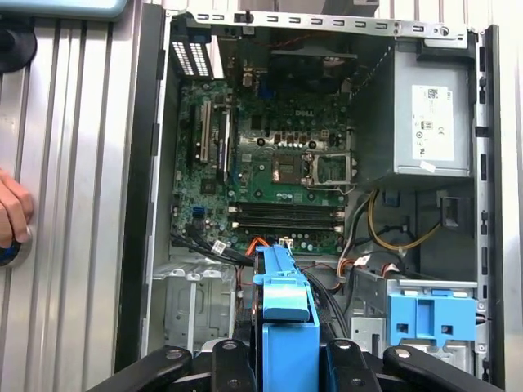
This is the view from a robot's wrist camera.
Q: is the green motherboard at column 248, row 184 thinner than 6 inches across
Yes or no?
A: no
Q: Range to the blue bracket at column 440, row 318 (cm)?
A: It's about 30.0 centimeters away.
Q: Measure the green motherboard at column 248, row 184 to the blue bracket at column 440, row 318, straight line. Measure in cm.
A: Looks like 27.9 centimeters.
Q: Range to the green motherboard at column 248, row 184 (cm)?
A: 46.1 centimeters or so.
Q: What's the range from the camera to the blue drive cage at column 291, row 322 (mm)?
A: It's roughly 123 millimeters from the lens.
